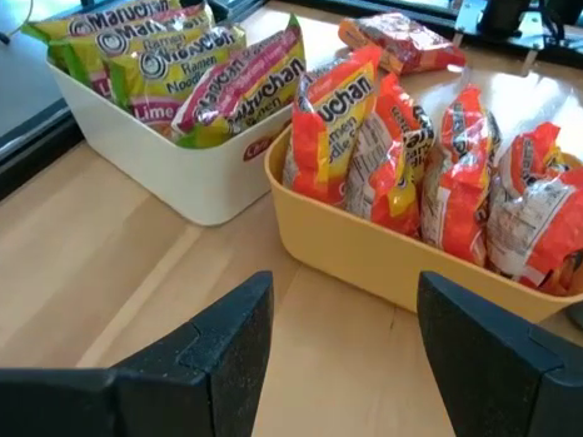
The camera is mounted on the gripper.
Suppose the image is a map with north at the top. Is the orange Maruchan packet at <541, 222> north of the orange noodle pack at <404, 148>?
no
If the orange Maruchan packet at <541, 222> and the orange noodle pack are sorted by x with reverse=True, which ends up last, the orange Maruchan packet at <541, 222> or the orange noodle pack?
the orange noodle pack
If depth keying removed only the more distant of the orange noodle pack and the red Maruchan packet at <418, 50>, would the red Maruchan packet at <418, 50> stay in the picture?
no
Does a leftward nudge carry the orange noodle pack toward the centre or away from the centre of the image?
toward the centre
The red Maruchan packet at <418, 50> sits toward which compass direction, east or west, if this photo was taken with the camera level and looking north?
east
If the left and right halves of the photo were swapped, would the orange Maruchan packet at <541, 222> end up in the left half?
yes
